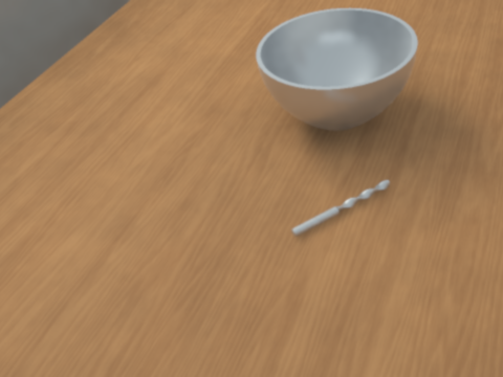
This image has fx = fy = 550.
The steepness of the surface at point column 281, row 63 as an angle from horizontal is 66 degrees.
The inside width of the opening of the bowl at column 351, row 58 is 5 inches.
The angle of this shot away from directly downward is 48 degrees.
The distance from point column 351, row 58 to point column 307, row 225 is 7 inches.
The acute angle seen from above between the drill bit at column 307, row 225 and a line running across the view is 29 degrees.
